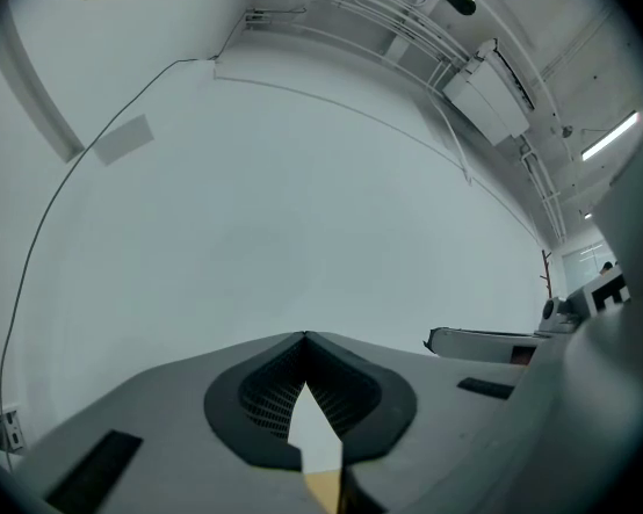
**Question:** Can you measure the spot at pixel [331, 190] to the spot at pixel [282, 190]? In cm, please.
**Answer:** 15.1 cm

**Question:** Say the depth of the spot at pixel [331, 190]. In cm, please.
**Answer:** 51.2 cm

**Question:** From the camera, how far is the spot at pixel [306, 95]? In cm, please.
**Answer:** 61.4 cm

